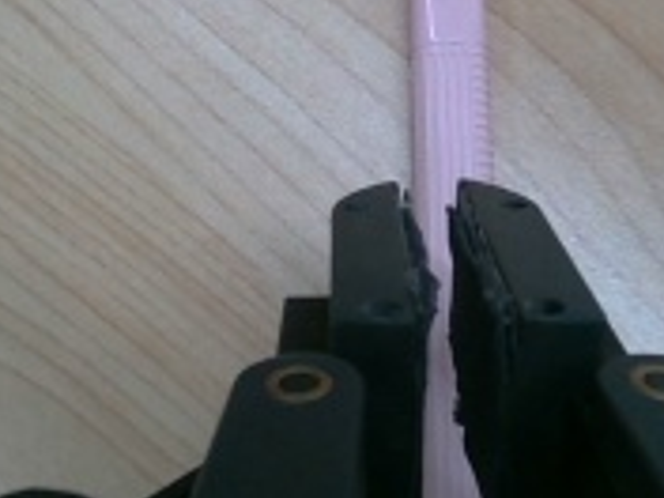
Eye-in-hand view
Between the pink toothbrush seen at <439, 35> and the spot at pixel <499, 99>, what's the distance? ~0.6 inches
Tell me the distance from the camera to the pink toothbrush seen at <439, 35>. Estimated at 5.5 inches.
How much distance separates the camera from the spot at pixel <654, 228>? Its depth is about 5.2 inches.
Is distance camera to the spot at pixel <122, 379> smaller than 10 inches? Yes.
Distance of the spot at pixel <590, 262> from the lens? About 5.2 inches from the camera.
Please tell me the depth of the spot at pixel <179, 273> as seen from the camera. Roughly 5.3 inches from the viewpoint.
